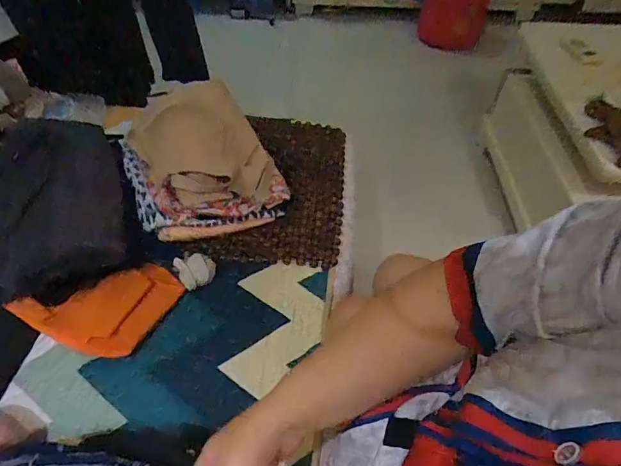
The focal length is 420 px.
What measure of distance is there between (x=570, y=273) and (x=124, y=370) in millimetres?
599

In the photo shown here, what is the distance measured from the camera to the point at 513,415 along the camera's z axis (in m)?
0.287

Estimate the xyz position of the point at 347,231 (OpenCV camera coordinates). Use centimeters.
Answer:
(7.7, -0.3, 85.7)

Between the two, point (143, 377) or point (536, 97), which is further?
point (536, 97)

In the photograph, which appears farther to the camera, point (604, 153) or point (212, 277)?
point (604, 153)

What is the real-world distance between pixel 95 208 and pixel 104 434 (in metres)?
0.369

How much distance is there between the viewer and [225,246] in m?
0.777

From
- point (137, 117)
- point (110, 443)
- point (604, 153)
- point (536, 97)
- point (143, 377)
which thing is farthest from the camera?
point (536, 97)

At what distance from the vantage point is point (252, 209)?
28.91 inches

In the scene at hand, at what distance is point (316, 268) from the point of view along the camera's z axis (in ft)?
2.475

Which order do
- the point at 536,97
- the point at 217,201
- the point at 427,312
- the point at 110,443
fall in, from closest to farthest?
the point at 427,312 < the point at 110,443 < the point at 217,201 < the point at 536,97

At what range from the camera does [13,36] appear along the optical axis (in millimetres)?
947

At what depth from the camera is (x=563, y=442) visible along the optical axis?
244 mm

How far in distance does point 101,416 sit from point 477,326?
0.518 meters

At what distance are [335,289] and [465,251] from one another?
1.269 feet

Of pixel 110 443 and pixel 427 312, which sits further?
pixel 110 443

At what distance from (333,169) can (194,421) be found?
62.0 cm

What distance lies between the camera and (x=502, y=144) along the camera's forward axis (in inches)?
43.69

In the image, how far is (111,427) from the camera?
57.0 cm

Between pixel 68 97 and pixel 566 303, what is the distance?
116.5 cm

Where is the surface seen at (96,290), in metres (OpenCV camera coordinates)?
(-0.351, 0.095, 0.682)

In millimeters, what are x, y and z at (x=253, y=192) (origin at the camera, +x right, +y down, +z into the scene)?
(-96, -68, 706)

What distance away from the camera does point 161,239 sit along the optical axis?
2.419ft
